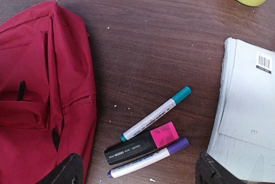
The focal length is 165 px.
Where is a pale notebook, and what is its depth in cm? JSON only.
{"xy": [252, 115], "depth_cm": 19.1}
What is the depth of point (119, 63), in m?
0.274
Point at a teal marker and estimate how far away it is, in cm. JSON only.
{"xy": [156, 113], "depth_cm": 22.4}
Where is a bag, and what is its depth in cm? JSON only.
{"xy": [21, 104], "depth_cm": 21.6}
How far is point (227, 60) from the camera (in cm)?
23.0
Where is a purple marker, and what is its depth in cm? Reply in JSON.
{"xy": [147, 158], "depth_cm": 20.4}
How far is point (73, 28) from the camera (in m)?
0.280
